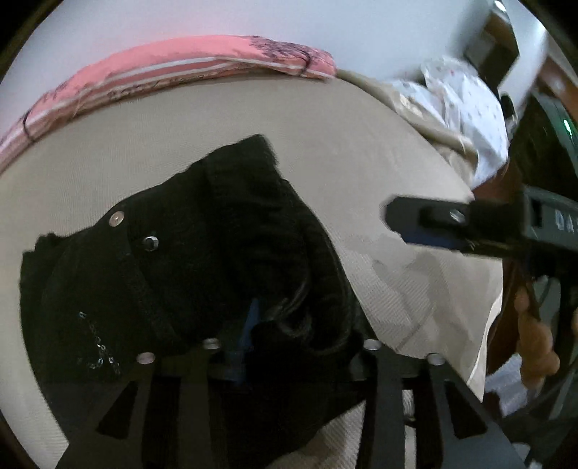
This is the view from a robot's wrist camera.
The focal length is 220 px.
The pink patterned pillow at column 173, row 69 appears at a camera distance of 0.246 m.
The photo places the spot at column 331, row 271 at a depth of 0.129 m.
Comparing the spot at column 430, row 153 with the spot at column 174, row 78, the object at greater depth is the spot at column 430, row 153.
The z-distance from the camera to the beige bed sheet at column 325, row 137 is 0.288 m.
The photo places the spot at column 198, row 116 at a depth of 0.253 m.
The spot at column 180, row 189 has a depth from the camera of 0.142 m.
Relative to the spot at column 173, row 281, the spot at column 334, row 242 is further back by 0.078 m.
